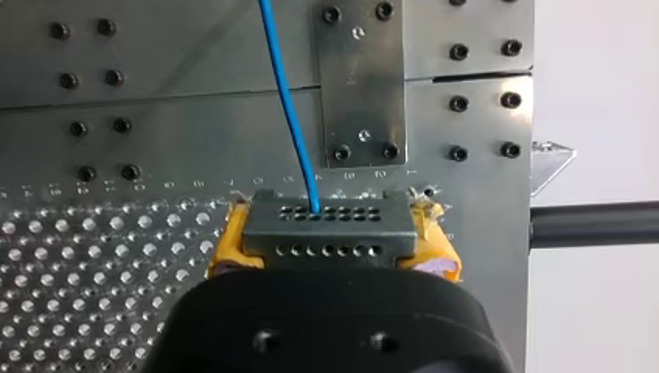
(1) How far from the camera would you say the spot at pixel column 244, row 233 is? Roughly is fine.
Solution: 5 inches
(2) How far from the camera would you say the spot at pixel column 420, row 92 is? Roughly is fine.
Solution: 11 inches
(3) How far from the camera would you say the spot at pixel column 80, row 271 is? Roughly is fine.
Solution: 13 inches
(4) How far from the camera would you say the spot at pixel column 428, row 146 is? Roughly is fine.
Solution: 12 inches
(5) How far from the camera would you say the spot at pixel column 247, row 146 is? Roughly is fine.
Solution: 12 inches
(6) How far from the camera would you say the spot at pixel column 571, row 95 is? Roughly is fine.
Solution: 12 inches
